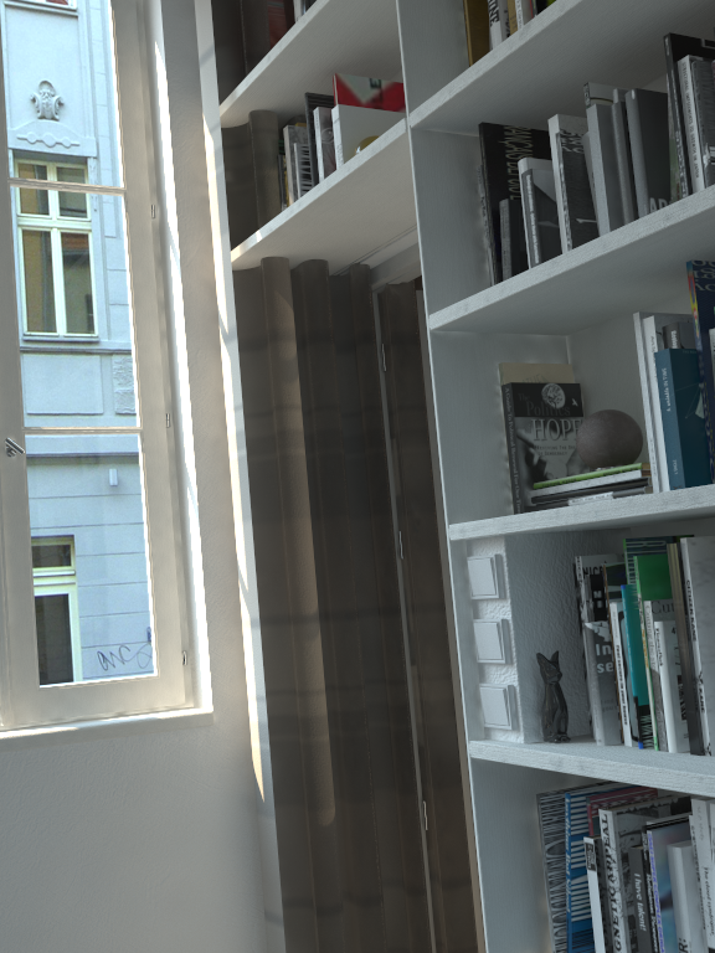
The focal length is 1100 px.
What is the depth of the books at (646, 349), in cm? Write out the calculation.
Opposite edges: (661, 313), (661, 491)
Physical size ≈ 27.1 cm
Size in pixels = 491 - 313 = 178 px
Depth = focal length × physical size / size in pixels = 1100 × 27.1 / 178 = 167.5 cm
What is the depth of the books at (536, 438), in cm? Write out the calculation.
Opposite edges: (523, 363), (538, 508)
Physical size ≈ 26.4 cm
Size in pixels = √((538 - 523)² + (508 - 363)²) = 146 px
Depth = focal length × physical size / size in pixels = 1100 × 26.4 / 146 = 198.9 cm
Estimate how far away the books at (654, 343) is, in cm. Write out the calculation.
Opposite edges: (653, 313), (669, 490)
Physical size ≈ 26.8 cm
Size in pixels = √((669 - 653)² + (490 - 313)²) = 178 px
Depth = focal length × physical size / size in pixels = 1100 × 26.8 / 178 = 165.6 cm
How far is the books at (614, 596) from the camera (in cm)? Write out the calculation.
Opposite edges: (605, 565), (624, 735)
Physical size ≈ 27.2 cm
Size in pixels = √((624 - 605)² + (735 - 565)²) = 171 px
Depth = focal length × physical size / size in pixels = 1100 × 27.2 / 171 = 175.0 cm
